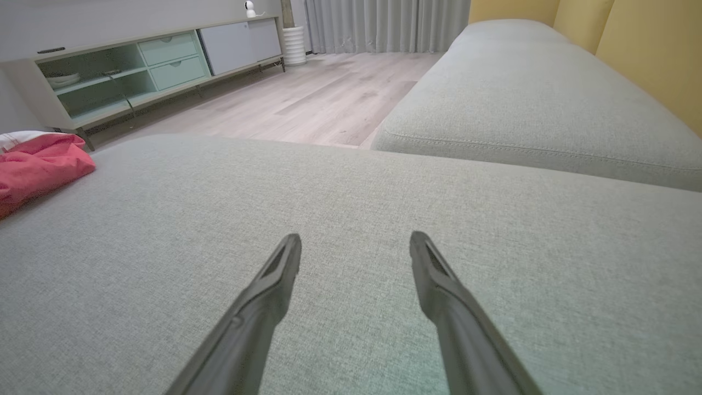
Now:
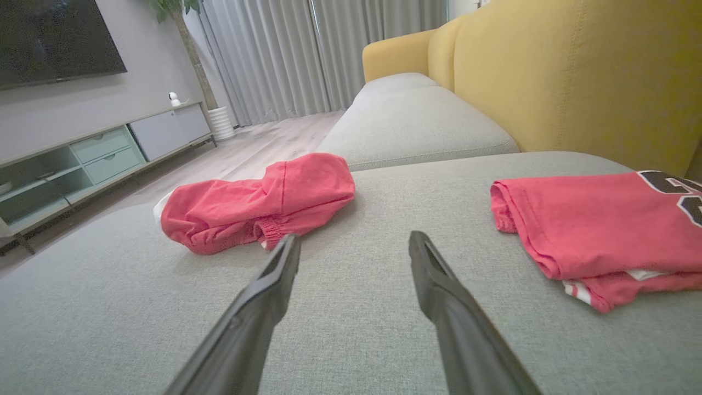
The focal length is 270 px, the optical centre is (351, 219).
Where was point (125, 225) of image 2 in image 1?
[131, 167]
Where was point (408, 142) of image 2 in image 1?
[549, 125]
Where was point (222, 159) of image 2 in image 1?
[287, 87]
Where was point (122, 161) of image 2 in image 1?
[188, 70]
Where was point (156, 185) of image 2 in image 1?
[218, 102]
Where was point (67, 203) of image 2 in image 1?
[128, 105]
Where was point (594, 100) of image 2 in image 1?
out of view
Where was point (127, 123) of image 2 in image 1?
[197, 28]
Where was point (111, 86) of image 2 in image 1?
out of view
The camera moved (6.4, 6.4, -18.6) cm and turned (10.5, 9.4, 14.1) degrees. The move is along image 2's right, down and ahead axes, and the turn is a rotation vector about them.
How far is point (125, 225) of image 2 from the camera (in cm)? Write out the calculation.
In image 1: (131, 167)
Lens distortion: small
With the camera's turn undone = (131, 167) rotated by (-10.5, -9.4, -14.1) degrees = (44, 283)
Parallax in x = 44 - 125 = -81 px
Pixels from centre = 44 - 351 = -307 px
Depth = (focal length × move right - pixels from centre × move ahead) / parallax = (270 × 6.4 - (-307) × (-18.6)) / (-81) = (1728 - 5710.2) / (-81) = -3982.2 / (-81) = 49.2 cm
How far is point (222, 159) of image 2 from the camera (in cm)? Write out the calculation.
In image 1: (287, 87)
Lens distortion: small
With the camera's turn undone = (287, 87) rotated by (-10.5, -9.4, -14.1) degrees = (219, 162)
Parallax in x = 219 - 222 = -3 px, too small to triangulate
Depth by eye ≈ 247.0 cm
